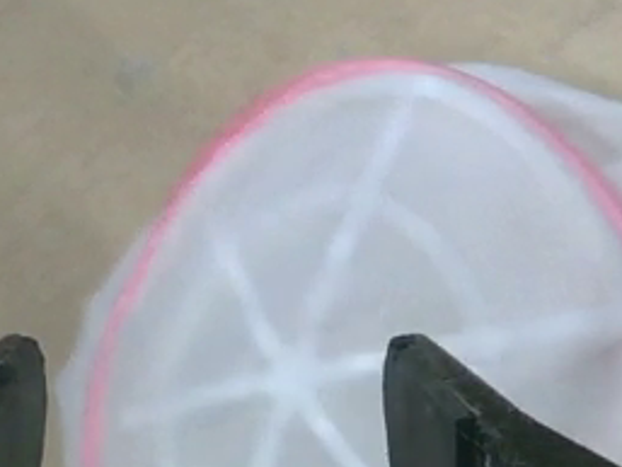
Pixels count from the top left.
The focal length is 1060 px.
Operator: How far off is pixel (x=432, y=405) from whoever took this picture? Answer in mm.
Robot: 119 millimetres
Operator: What's the depth to pixel (x=620, y=451)? Answer in mm.
Robot: 222 millimetres
Operator: Depth to pixel (x=618, y=310), please. Answer in mm.
Robot: 224 millimetres
Operator: Work out how far pixel (x=412, y=189) is from the camera's viewpoint. Answer in mm.
Robot: 238 millimetres
